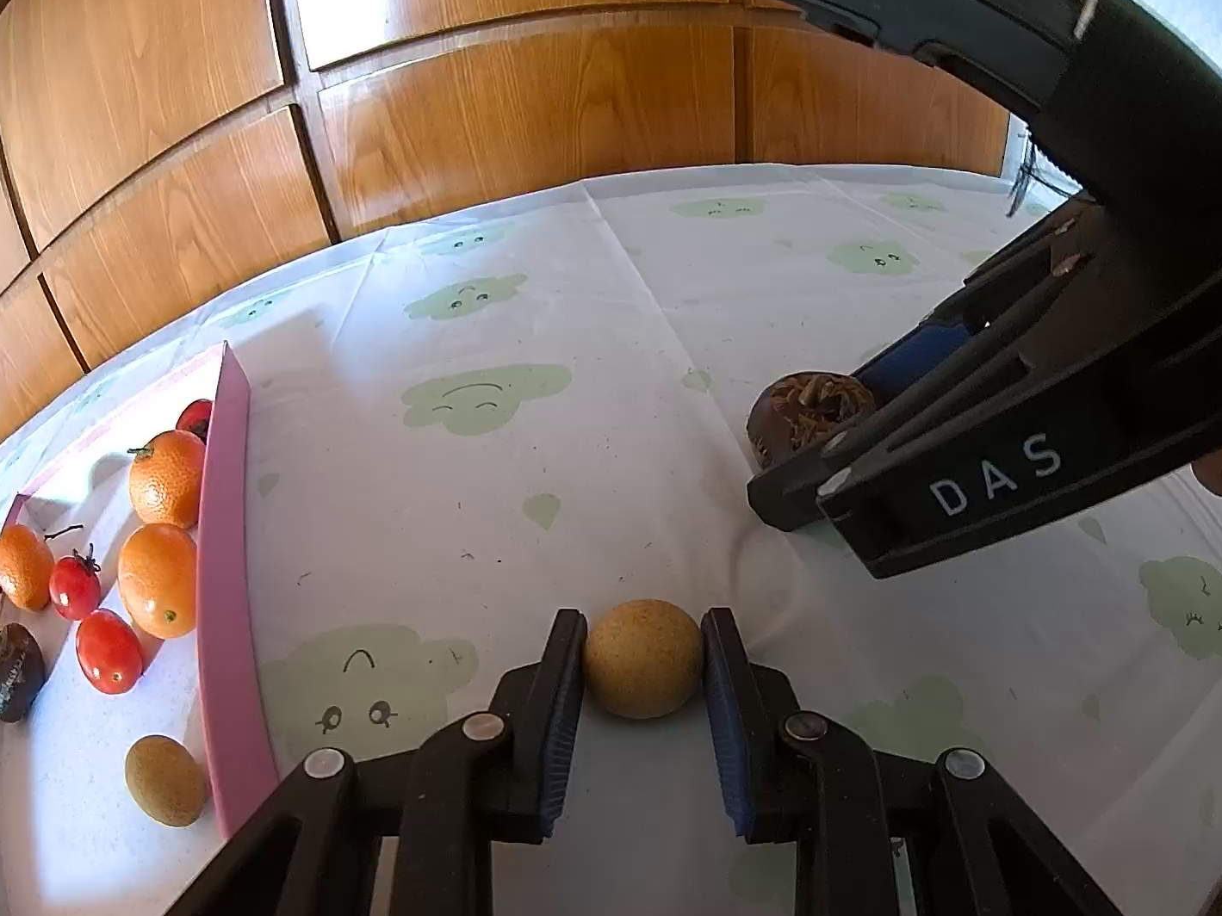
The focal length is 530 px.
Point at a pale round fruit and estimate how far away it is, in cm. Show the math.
Position in the image: (643, 654)
Edges: (583, 659), (702, 659)
Apparent size = 702 - 583 = 119 px
True size: about 2.5 cm
Depth = focal length * true size / apparent size = 530 * 2.5 / 119 = 11.1 cm
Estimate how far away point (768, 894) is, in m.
0.080
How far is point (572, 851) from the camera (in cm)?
8.9
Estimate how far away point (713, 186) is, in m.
0.372
